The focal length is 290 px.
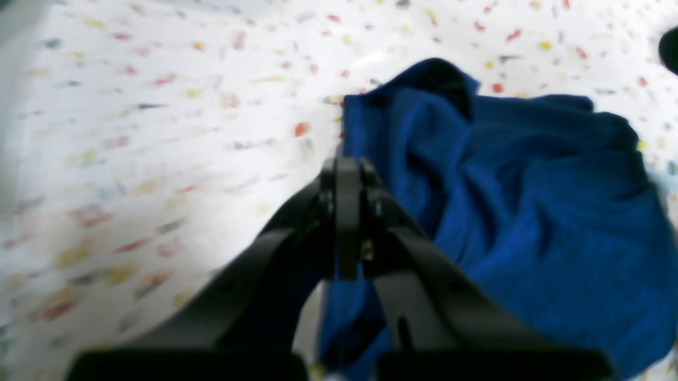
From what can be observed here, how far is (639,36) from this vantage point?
0.26 meters

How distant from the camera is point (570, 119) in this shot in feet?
0.68

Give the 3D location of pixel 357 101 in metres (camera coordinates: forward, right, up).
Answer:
(0.217, 0.010, 0.070)

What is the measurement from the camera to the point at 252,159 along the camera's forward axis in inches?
8.65

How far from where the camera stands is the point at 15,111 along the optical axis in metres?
0.22

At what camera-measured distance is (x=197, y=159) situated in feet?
0.72

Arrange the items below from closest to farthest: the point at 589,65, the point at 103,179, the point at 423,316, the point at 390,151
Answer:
the point at 423,316, the point at 390,151, the point at 103,179, the point at 589,65

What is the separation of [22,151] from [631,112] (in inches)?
19.35

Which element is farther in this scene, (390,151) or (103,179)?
(103,179)

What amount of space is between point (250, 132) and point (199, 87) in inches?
2.41

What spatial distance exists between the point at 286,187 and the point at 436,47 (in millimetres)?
178

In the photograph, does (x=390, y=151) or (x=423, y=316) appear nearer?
(x=423, y=316)

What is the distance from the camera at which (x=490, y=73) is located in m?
0.25

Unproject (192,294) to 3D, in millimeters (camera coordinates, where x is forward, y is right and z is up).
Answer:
(192, -102, -68)

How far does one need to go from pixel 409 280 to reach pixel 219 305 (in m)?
0.04

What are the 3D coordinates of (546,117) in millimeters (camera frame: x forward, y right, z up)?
(209, 149, 56)

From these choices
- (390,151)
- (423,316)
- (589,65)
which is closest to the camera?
(423,316)

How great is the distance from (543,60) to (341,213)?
0.870 feet

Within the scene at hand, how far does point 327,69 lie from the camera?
24.2cm

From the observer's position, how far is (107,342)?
182mm

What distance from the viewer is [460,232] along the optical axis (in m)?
0.17

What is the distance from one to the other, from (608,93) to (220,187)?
13.07 inches

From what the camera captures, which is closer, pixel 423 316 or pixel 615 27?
pixel 423 316
